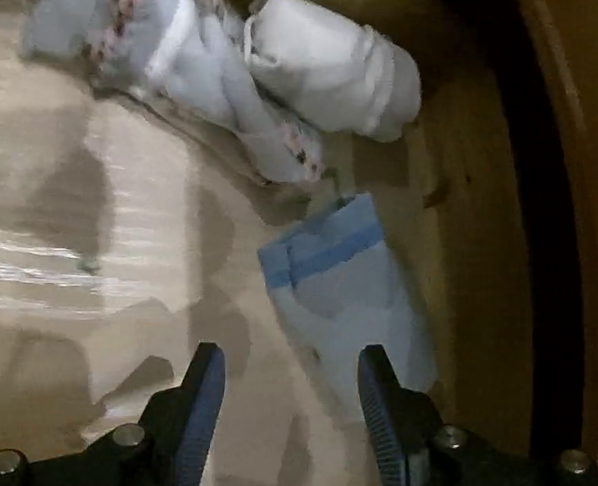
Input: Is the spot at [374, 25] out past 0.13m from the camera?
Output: yes
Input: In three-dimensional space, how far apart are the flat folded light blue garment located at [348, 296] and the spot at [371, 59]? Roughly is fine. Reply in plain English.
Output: The spot at [371, 59] lies at a distance from the flat folded light blue garment located at [348, 296] of about 0.11m.
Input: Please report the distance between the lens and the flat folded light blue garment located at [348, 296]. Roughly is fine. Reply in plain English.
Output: The depth of the flat folded light blue garment located at [348, 296] is 0.19m.
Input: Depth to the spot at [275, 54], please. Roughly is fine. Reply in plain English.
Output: The camera is separated from the spot at [275, 54] by 0.17m.
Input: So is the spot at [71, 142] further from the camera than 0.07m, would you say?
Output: yes
